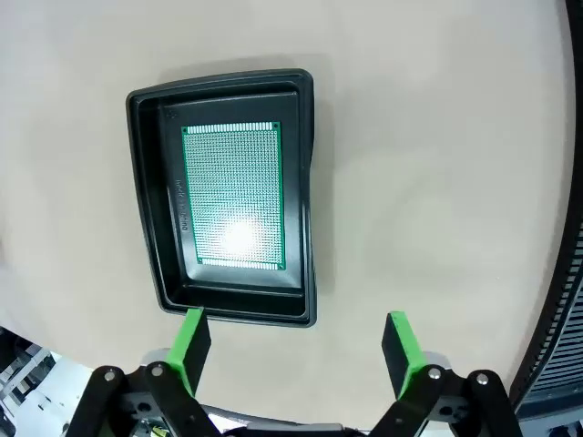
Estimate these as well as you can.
- What's the distance to pixel (x=241, y=100) from the camera position? Give it in cm. No need to be exact. Reply in plain English.
- It's roughly 23 centimeters from the lens.
- Pixel (x=508, y=202) and pixel (x=428, y=309): which one is nearer to the camera? Reply in plain English.
- Pixel (x=508, y=202) is nearer the lens.
- Is pixel (x=132, y=103) or is pixel (x=126, y=305) the farther one from the camera? Reply in plain English.
- That would be pixel (x=126, y=305).
- what depth is pixel (x=475, y=318) at
Give it in cm. No need to be exact. Reply in plain English.
- 25 centimeters, roughly.
- Can you tell how far pixel (x=468, y=132) is from the camera? Give it in cm. No need to be exact. Reply in plain English.
- About 20 centimeters.
- Measure the straight-line distance from pixel (x=132, y=103) to pixel (x=428, y=309). Give it in cm. No need to be exact. Reply in plain English.
- I get 29 centimeters.
- Using depth, how far is pixel (x=508, y=202) from pixel (x=126, y=305)? Give it in cm. No need to be exact. Reply in plain English.
- About 39 centimeters apart.
- Work out how far pixel (x=241, y=100) is from pixel (x=468, y=132). Give it in cm. No need to be exact. Reply in plain English.
- Looks like 17 centimeters.
